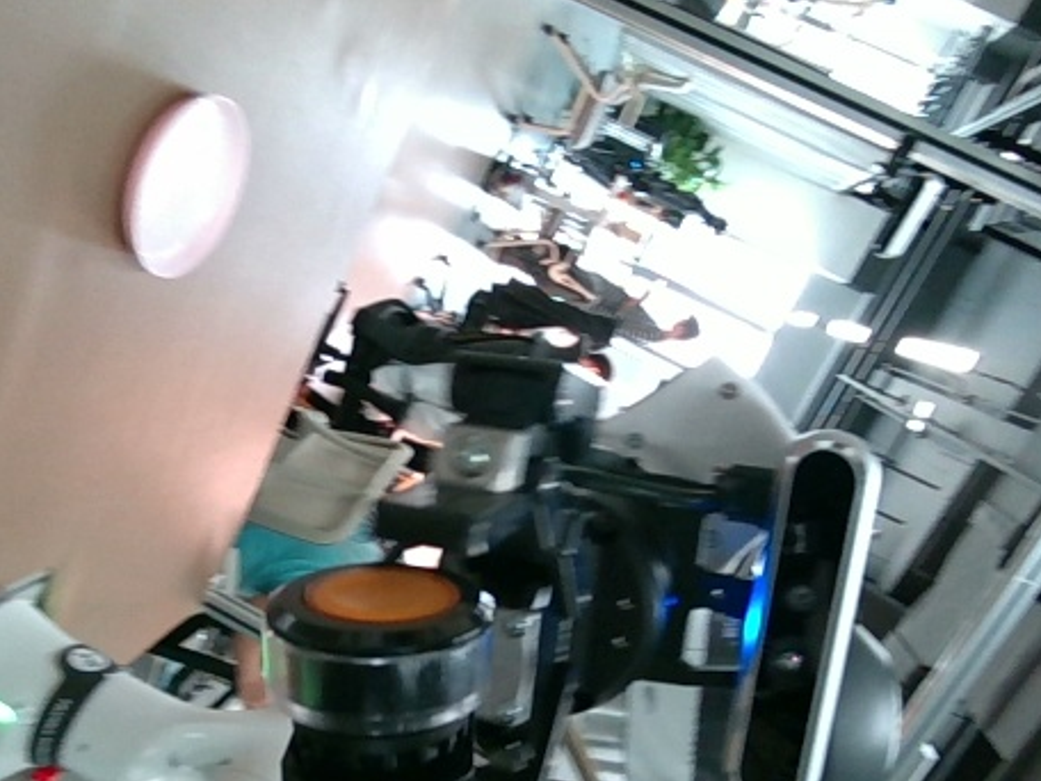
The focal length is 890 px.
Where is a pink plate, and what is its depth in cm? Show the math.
Pixel: (188, 172)
Endpoints: (155, 272), (214, 94)
Size in the image = sqrt((214 - 155)**2 + (272 - 94)**2) = 188 px
Real size ~ 17.9 cm
Depth = focal length * real size / size in the image = 890 * 17.9 / 188 = 84.7 cm
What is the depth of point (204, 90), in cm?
83.6
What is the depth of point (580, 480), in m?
0.264
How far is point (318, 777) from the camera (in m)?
0.138
